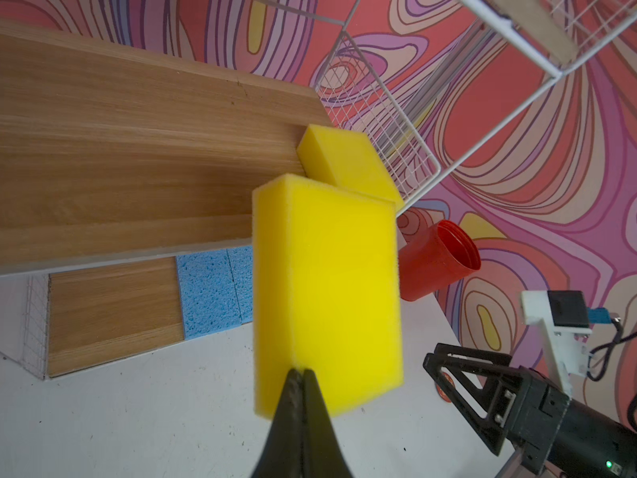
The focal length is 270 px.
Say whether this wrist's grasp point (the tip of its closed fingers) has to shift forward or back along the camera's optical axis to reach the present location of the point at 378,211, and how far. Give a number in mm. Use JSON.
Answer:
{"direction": "forward", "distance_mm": 33}

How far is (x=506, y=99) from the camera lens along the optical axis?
1.910ft

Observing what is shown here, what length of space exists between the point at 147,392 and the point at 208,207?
265 millimetres

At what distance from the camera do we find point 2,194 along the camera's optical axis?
0.127 metres

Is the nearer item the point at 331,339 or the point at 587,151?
the point at 331,339

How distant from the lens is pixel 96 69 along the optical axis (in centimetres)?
19.3

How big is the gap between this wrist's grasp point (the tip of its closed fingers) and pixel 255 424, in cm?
32.5

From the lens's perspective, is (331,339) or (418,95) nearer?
(331,339)

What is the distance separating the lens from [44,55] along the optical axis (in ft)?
0.580

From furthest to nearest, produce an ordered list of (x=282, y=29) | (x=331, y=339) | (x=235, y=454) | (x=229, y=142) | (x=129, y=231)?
(x=282, y=29)
(x=235, y=454)
(x=229, y=142)
(x=129, y=231)
(x=331, y=339)

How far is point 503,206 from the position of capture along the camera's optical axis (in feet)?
1.972

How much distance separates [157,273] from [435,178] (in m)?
0.364

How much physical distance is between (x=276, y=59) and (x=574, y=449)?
24.29 inches

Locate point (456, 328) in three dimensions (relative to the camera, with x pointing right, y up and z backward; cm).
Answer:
(34.5, -21.0, -70.3)

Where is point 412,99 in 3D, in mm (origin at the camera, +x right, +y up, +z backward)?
(246, 345, -720)

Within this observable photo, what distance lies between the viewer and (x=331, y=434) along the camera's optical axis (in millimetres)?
67

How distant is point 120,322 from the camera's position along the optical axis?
12.46 inches

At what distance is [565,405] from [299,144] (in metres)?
0.301

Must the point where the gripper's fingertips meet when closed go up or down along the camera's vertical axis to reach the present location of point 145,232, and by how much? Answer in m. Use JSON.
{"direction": "up", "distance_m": 0.053}

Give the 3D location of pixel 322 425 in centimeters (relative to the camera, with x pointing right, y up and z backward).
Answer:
(0.1, -4.4, -6.9)

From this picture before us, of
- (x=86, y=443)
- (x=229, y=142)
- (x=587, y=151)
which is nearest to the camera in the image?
(x=229, y=142)

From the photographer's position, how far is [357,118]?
708mm

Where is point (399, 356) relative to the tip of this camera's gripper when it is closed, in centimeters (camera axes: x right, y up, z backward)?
(4.4, -0.1, -3.2)

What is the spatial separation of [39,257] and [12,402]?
25.9 centimetres

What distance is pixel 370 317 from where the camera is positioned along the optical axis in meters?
0.117

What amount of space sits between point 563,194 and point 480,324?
30.4 centimetres

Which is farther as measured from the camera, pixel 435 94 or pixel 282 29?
pixel 435 94
